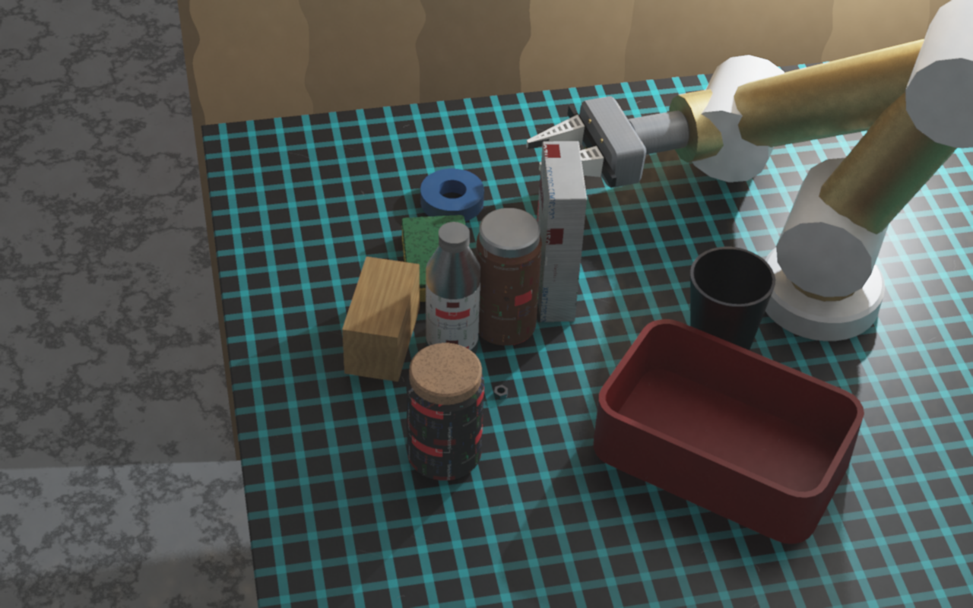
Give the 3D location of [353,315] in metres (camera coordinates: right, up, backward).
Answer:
(-0.133, -0.011, -1.635)

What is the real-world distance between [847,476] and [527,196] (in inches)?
19.67

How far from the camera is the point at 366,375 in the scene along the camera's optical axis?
5.461 feet

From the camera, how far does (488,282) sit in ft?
5.37

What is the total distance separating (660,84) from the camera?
79.28 inches

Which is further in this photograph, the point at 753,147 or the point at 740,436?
the point at 753,147

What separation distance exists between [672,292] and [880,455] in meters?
0.29

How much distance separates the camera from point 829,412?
159.7cm

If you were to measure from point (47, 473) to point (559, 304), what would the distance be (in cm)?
117.3

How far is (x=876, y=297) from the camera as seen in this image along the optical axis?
5.631 feet

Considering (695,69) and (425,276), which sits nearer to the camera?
(425,276)

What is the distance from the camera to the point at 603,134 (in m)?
1.78

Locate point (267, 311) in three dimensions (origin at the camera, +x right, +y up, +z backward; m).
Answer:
(-0.230, -0.008, -1.726)

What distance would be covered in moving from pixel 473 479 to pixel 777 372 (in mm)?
313

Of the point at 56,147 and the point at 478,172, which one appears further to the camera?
the point at 56,147

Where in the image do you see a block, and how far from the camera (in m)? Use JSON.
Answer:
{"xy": [381, 318], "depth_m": 1.633}

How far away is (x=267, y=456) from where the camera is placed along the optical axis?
159.0 cm

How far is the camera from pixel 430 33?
6.792 feet
